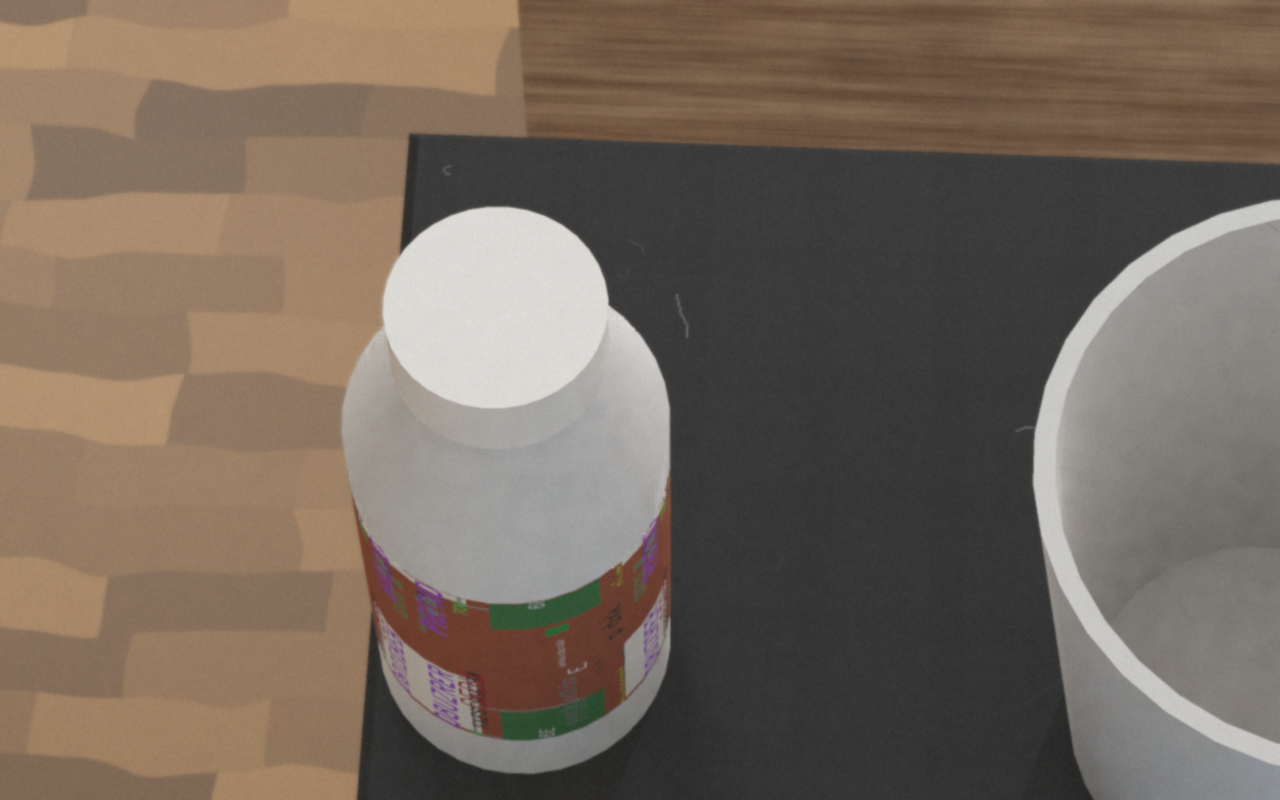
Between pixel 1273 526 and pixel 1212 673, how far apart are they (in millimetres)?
25

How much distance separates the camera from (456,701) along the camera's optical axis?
60.7 cm

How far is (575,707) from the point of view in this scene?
60.8cm

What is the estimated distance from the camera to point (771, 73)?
3.842 ft

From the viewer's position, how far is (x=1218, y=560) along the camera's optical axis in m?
0.640

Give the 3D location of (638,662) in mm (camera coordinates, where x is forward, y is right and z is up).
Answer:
(611, 0, -40)

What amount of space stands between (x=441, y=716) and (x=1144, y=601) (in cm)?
11.4

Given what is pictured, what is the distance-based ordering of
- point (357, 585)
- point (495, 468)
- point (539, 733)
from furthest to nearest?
1. point (357, 585)
2. point (539, 733)
3. point (495, 468)

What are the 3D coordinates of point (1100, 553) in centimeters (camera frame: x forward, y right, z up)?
(61.1, 7.0, -2.3)

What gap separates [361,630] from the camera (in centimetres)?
152.5

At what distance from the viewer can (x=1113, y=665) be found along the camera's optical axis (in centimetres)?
53.9

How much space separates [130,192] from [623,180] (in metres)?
0.954

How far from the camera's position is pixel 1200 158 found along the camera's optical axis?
120.6cm

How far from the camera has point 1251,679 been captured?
63.2cm

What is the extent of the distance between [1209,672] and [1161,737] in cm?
8.5

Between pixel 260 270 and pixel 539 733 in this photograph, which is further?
pixel 260 270

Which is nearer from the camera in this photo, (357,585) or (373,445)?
(373,445)
